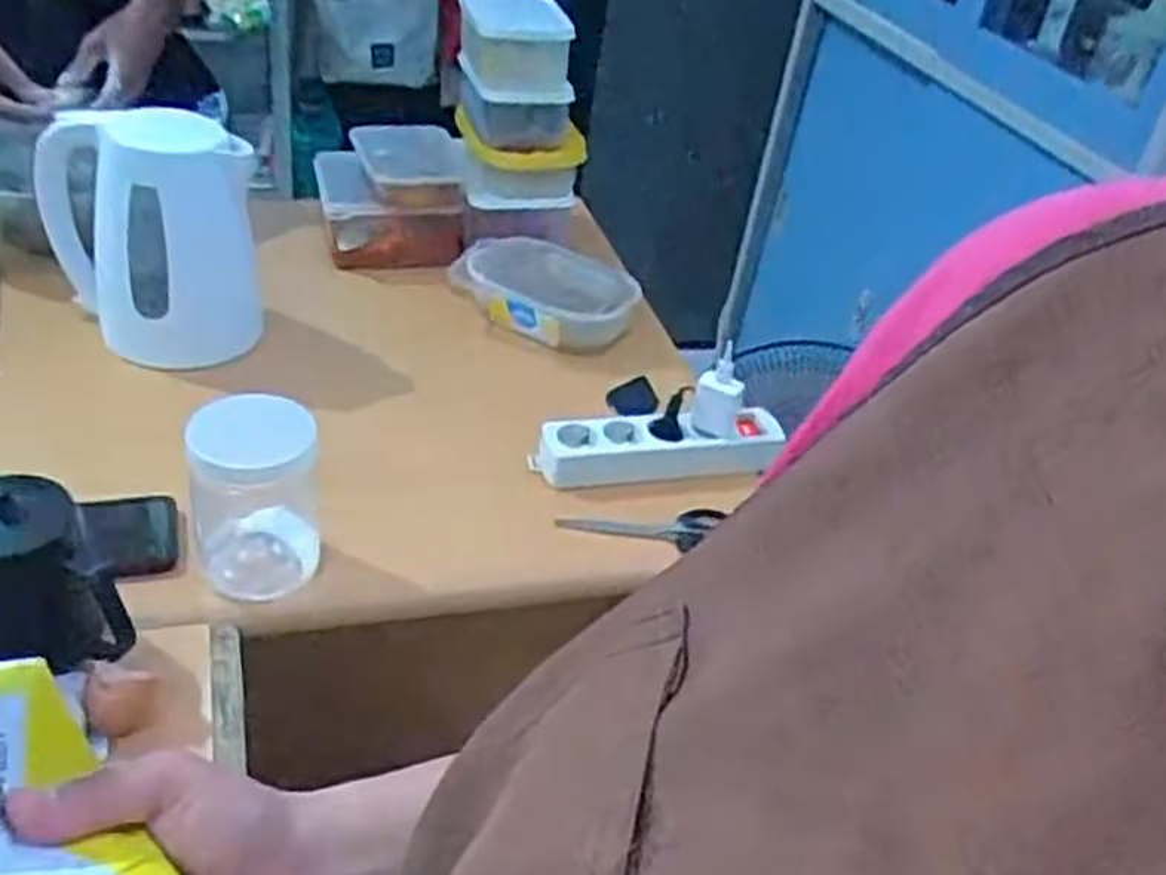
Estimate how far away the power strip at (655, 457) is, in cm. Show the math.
Endpoints: (533, 457), (785, 441)
Physical size: about 23.3 cm
Size in the image = sqrt((785 - 533)^2 + (457 - 441)^2) = 253 px
Focal length: about 1050 px
Depth = focal length * physical size / size in the image = 1050 * 23.3 / 253 = 96.7 cm
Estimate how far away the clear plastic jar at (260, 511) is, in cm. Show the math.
Endpoints: (251, 393), (256, 603)
Physical size: about 15.5 cm
Size in the image = sqrt((256 - 251)^2 + (603 - 393)^2) = 210 px
Depth = focal length * physical size / size in the image = 1050 * 15.5 / 210 = 77.5 cm
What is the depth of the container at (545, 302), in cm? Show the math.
Endpoints: (459, 257), (630, 326)
Physical size: about 20.5 cm
Size in the image = sqrt((630 - 459)^2 + (326 - 257)^2) = 184 px
Depth = focal length * physical size / size in the image = 1050 * 20.5 / 184 = 117.0 cm
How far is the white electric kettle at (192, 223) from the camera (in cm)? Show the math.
Endpoints: (148, 108), (149, 368)
Physical size: about 24.4 cm
Size in the image = sqrt((149 - 148)^2 + (368 - 108)^2) = 260 px
Depth = focal length * physical size / size in the image = 1050 * 24.4 / 260 = 98.5 cm
